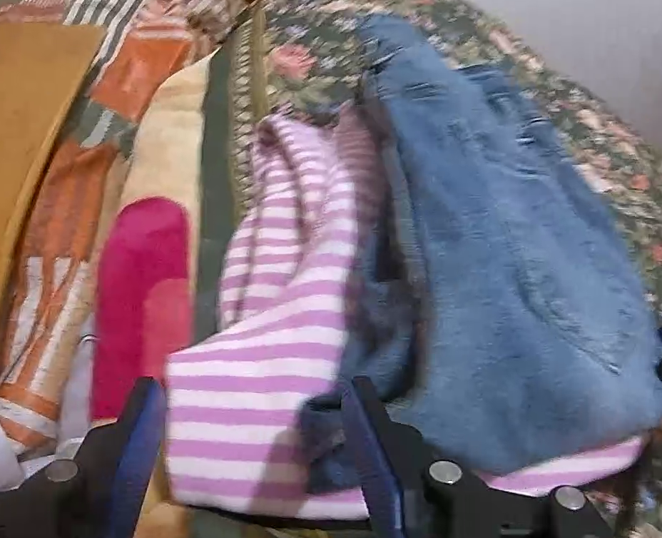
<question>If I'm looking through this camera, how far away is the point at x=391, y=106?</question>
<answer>8.2 inches</answer>
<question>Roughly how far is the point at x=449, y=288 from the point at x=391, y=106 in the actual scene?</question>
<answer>4.2 inches</answer>
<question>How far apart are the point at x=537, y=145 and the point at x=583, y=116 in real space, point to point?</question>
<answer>13.8 inches</answer>
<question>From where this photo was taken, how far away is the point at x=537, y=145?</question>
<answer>11.2 inches</answer>
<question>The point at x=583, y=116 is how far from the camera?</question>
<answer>20.8 inches</answer>
